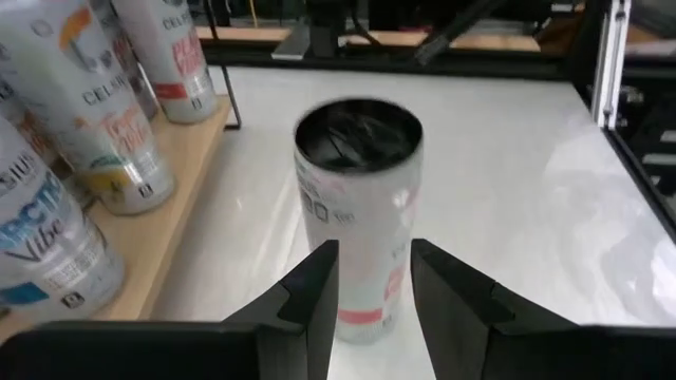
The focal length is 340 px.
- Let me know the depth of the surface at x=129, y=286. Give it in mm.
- 218 mm
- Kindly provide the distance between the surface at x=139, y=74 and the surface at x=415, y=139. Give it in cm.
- 32.1 cm
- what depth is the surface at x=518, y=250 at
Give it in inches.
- 11.2 in
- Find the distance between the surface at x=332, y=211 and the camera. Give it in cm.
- 13.8 cm
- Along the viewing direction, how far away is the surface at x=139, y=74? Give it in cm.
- 33.7 cm
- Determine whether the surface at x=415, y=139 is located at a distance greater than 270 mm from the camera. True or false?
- false
